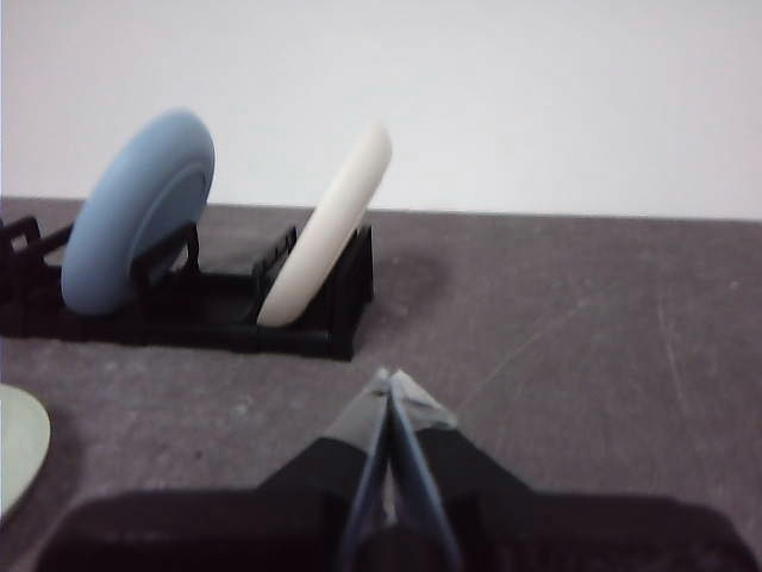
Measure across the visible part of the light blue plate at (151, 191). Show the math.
Real span: about 17.6 cm
Edge pixels: (63, 298), (206, 130)
Apparent span = sqrt((206 - 63)^2 + (298 - 130)^2) = 221 px
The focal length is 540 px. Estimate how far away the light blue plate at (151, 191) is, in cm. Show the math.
Distance = focal length * real span / apparent span = 540 * 17.6 / 221 = 43.0 cm
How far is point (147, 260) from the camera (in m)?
0.454
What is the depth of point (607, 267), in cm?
60.4
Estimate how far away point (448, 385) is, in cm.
41.1
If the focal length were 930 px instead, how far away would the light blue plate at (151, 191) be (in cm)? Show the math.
Distance = focal length * real span / apparent span = 930 * 17.6 / 221 = 74.1 cm
